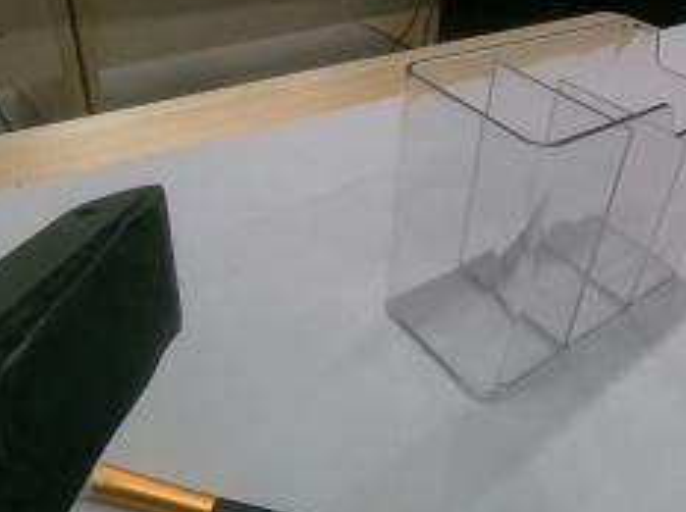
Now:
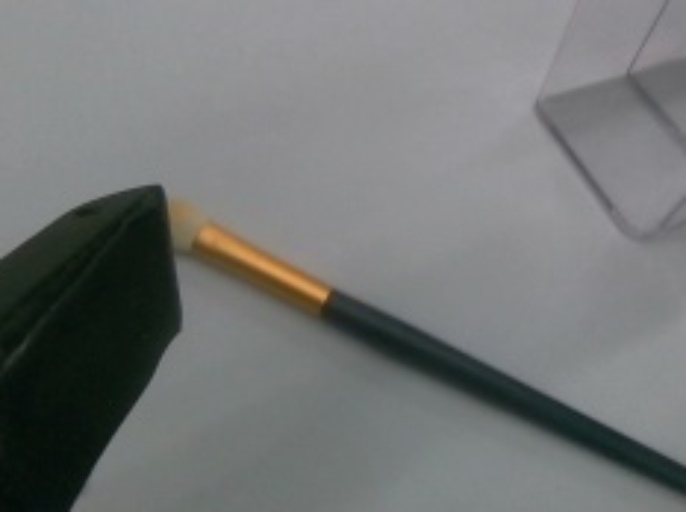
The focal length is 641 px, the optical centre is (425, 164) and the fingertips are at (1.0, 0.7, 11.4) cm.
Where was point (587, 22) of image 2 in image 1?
[405, 233]
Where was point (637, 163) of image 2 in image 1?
[475, 336]
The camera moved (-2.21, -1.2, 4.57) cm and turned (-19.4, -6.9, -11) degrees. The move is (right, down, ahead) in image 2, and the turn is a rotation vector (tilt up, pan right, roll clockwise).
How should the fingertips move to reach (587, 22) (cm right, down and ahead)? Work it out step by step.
Same point in image 1: (405, 233)
Lens distortion: small
With the camera's turn undone = (405, 233) rotated by (19.4, 6.9, 11) degrees = (491, 16)
Disparity in x = 491 - 587 = -96 px
Pixels from centre = 491 - 425 = 66 px
Depth = (focal length * move right - pixels from centre * move ahead) / disparity = (641 * (-2.21) - 66 * 4.57) / (-96) = (-1416.61 - 301.62) / (-96) = -1718.23 / (-96) = 17.9 cm
Right of the camera = (x - centre x) * depth / focal length = (587 - 425) * 17.9 / 641 = 4.5 cm
Down from the camera = (y - centre y) * depth / focal length = (22 - 164) * 17.9 / 641 = -4.0 cm
From the fingertips = (right, down, depth) - fingertips = (4.5, -4.0, 17.9) - (1.0, 0.7, 11.4) = (3.5, -4.7, 6.5) cm
Between the fingers? no
